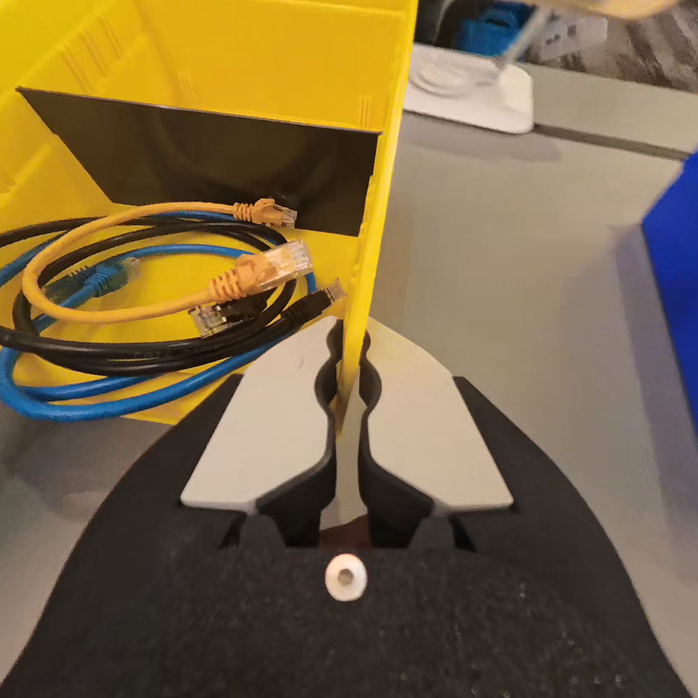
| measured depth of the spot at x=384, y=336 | 0.112 metres |
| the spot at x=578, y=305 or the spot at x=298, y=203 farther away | The spot at x=578, y=305 |
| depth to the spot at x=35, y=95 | 0.178 metres |
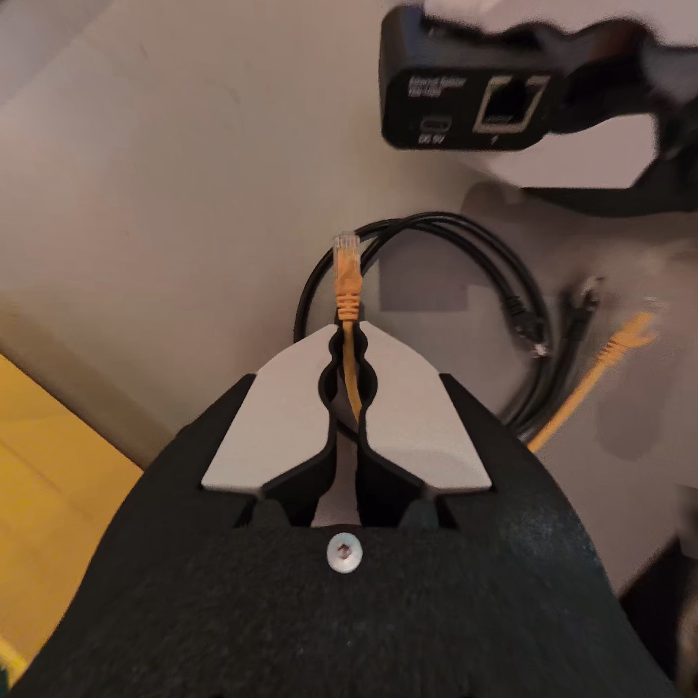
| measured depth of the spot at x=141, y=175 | 0.197 metres |
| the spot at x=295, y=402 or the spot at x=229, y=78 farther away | The spot at x=229, y=78 |
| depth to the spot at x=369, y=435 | 0.074 metres |
